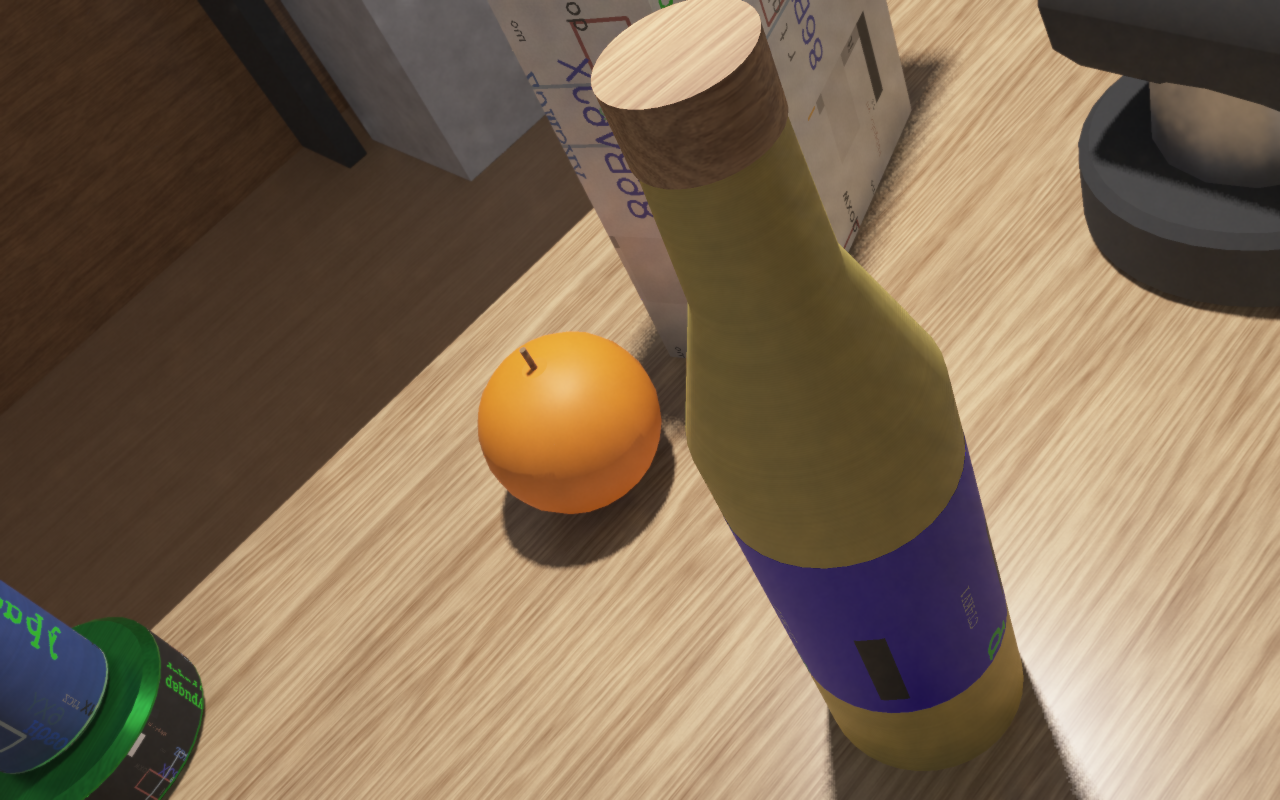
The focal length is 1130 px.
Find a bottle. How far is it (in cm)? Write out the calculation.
Location: (814, 401)
Opposite edges: (690, 451), (921, 327)
Span in the image = √((921 - 690)² + (451 - 327)²) = 262 px
Actual span ≈ 5.6 cm
Depth = focal length · actual span / span in the image = 1130 · 5.6 / 262 = 24.2 cm
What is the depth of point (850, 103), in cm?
46.3
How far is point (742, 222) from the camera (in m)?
0.196
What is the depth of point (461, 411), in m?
0.505
